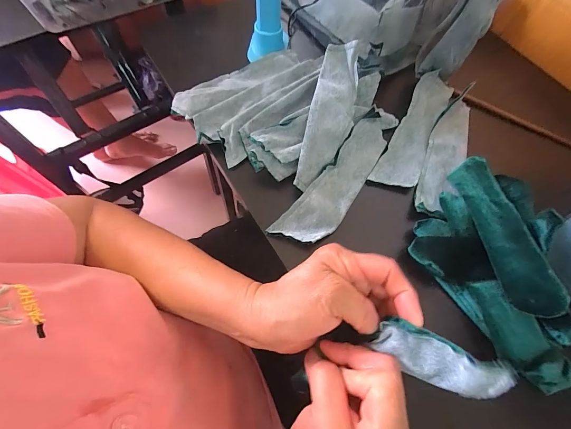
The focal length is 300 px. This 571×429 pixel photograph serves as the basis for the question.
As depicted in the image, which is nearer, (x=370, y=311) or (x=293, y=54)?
(x=370, y=311)

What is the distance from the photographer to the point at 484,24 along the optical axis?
0.340 metres

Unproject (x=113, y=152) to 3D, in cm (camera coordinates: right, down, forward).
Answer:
(-60.1, -21.6, 103.6)

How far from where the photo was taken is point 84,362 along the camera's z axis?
0.583 ft

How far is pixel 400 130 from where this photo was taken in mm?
376

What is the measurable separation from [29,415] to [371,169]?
344 mm

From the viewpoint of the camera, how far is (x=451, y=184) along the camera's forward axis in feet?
1.115

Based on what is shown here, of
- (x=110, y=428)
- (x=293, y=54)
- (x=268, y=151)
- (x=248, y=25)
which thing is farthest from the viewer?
(x=248, y=25)

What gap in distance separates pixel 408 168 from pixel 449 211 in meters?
0.068

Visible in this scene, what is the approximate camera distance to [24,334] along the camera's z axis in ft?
0.524

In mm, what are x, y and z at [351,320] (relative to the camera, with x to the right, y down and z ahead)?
(49, 80, 223)

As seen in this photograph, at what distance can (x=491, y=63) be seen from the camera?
1.670 feet

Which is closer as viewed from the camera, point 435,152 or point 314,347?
point 314,347

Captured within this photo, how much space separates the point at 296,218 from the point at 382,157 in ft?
0.449

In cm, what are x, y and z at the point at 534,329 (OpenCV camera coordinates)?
(22.0, 10.2, 26.1)

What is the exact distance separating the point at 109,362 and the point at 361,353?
174 millimetres

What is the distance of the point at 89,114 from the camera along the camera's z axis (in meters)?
0.922

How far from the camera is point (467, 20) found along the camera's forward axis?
12.94 inches

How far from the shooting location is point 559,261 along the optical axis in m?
0.293

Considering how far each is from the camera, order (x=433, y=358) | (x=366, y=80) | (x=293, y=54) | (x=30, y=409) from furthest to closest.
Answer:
(x=293, y=54) > (x=366, y=80) > (x=433, y=358) > (x=30, y=409)

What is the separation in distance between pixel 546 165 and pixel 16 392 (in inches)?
21.43

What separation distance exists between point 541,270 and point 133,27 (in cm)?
64.9

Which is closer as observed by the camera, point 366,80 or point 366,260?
point 366,260
